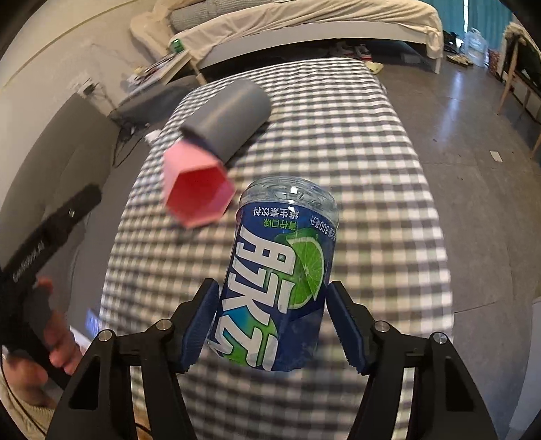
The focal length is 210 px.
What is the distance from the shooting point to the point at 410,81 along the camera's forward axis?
98.1 centimetres

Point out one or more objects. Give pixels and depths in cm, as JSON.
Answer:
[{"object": "pink hexagonal cup", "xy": [197, 195], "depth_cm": 19.5}, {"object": "blue lime-drink bottle", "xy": [280, 290], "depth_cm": 9.4}, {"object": "grey cup", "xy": [228, 115], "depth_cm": 20.8}]

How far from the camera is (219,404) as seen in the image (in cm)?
12.8

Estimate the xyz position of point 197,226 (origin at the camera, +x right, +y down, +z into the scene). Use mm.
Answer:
(-77, 6, 219)

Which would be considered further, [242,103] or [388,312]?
[242,103]

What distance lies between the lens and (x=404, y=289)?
135 millimetres

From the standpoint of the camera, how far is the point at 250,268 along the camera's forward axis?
9.9 cm

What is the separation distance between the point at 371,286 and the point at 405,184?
102mm

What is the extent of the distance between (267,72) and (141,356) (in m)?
0.452

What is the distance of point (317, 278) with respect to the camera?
103mm

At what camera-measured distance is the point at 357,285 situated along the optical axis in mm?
148

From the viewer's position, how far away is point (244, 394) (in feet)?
0.422

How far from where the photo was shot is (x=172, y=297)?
188mm

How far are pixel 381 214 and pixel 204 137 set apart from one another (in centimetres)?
18.2

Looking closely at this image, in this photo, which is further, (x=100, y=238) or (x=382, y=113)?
(x=100, y=238)

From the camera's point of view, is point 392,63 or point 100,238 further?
point 392,63

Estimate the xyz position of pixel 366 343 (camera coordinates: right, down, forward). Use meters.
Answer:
(0.036, 0.046, 0.064)

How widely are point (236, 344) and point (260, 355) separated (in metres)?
0.012
